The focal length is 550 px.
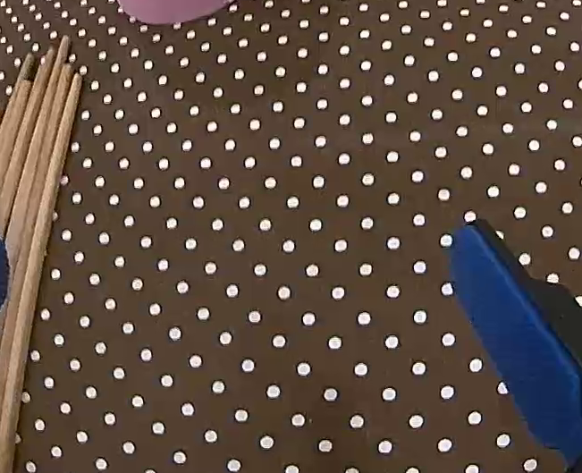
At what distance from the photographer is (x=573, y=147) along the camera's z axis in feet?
0.57

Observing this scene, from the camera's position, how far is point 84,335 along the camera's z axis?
182 mm

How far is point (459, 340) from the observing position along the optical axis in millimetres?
161

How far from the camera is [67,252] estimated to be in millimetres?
197

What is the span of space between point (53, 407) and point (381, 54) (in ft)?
0.59

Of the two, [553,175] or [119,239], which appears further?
[119,239]

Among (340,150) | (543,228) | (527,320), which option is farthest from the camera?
(340,150)

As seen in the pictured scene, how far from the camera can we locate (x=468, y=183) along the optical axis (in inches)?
7.08

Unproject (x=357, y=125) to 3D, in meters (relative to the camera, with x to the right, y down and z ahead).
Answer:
(0.024, -0.040, 0.196)

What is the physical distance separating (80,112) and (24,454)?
0.15m

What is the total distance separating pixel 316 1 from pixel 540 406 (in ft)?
0.64

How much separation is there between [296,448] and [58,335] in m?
0.09

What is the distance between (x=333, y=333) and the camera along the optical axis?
16.9 centimetres

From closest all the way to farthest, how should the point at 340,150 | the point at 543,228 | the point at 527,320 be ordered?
the point at 527,320, the point at 543,228, the point at 340,150

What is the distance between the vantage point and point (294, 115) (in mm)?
203

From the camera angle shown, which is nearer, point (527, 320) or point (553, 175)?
point (527, 320)

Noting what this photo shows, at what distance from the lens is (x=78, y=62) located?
23.6 cm

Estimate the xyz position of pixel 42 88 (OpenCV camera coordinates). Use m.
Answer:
(-0.115, -0.065, 0.230)

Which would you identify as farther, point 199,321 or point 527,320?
point 199,321

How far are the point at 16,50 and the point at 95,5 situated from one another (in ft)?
0.16

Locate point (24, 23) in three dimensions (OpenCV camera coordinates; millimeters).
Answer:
(-143, -108, 254)

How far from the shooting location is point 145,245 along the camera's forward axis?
19.4 cm

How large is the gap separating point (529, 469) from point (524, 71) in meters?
0.14
